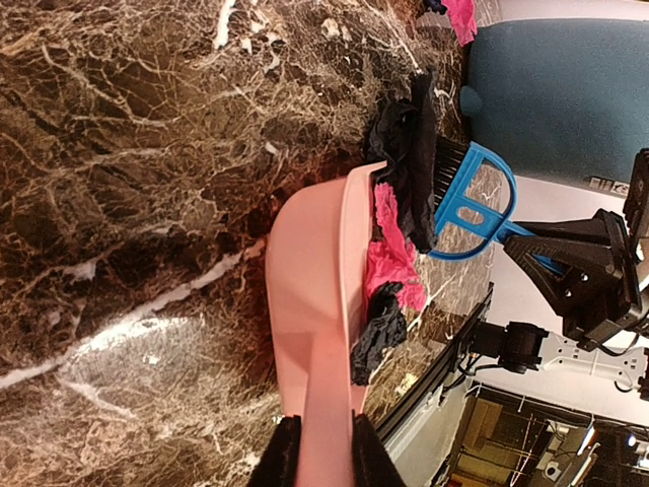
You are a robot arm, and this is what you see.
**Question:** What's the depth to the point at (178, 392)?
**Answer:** It's 13.3 cm away.

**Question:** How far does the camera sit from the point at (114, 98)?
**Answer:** I'd estimate 9.3 cm.

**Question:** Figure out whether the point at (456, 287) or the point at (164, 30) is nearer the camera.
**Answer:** The point at (164, 30) is the nearer one.

